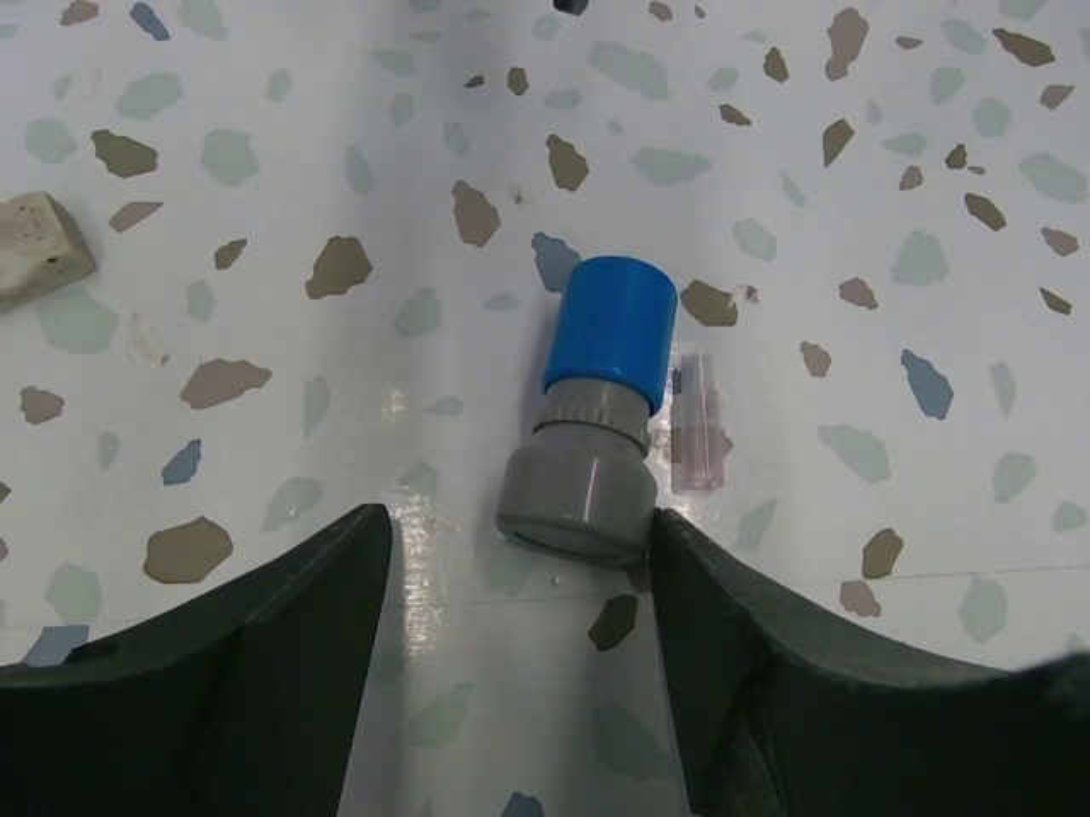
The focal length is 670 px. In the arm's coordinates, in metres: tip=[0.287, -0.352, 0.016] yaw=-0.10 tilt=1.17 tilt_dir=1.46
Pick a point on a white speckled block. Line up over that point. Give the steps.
White speckled block: at (43, 247)
Going straight down, the gripper lands at: (519, 523)
Error right in the picture ~ -0.114 m
Error up in the picture ~ 0.063 m
Picture right, in the arm's axes = (cos(yaw), sin(yaw)) = (cos(-0.10), sin(-0.10)) = (0.995, -0.100)
Picture up, in the arm's axes = (-sin(yaw), cos(yaw)) = (0.100, 0.995)
Move = error right * picture right + error up * picture up = -0.114 * (0.995, -0.100) + 0.063 * (0.100, 0.995) = (-0.107, 0.074) m
Target = tip + move = (0.287, -0.352) + (-0.107, 0.074) = (0.180, -0.278) m
Length of the move = sqrt((-0.107)**2 + 0.074**2) = 0.130 m
Lined up already (within 0.02 m)? 0.130 >= 0.02, so no
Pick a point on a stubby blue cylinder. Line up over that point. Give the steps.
Stubby blue cylinder: at (615, 324)
Going straight down, the gripper lands at: (519, 523)
Error right in the picture ~ 0.020 m
Error up in the picture ~ 0.040 m
Picture right, in the arm's axes = (cos(yaw), sin(yaw)) = (cos(-0.10), sin(-0.10)) = (0.995, -0.100)
Picture up, in the arm's axes = (-sin(yaw), cos(yaw)) = (0.100, 0.995)
Move = error right * picture right + error up * picture up = 0.020 * (0.995, -0.100) + 0.040 * (0.100, 0.995) = (0.024, 0.038) m
Target = tip + move = (0.287, -0.352) + (0.024, 0.038) = (0.311, -0.314) m
Length of the move = sqrt(0.024**2 + 0.038**2) = 0.045 m
Lined up already (within 0.02 m)? 0.045 >= 0.02, so no
